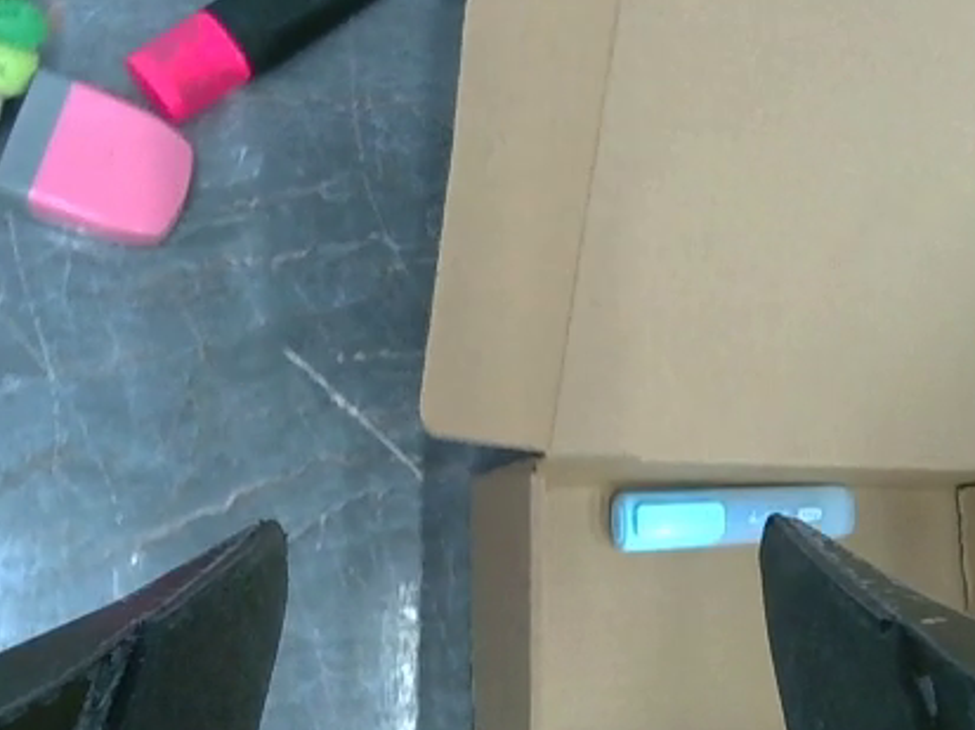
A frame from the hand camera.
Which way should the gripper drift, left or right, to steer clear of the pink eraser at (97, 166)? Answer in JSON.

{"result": "right"}

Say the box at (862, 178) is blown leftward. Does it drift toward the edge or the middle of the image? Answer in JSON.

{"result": "the middle"}

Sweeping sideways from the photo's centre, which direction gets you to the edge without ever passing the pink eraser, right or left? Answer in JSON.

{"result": "right"}

